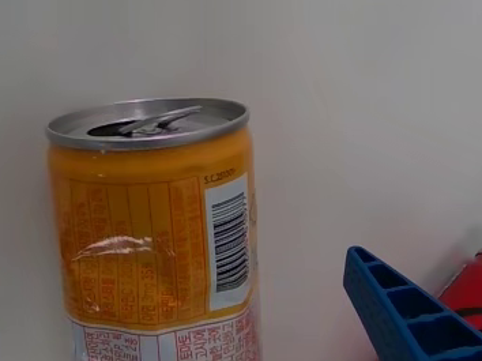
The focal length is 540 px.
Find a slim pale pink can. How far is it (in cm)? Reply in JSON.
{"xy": [166, 316], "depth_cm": 12.0}
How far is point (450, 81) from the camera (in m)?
0.196
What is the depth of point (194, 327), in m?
0.123
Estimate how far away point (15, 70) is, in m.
0.155
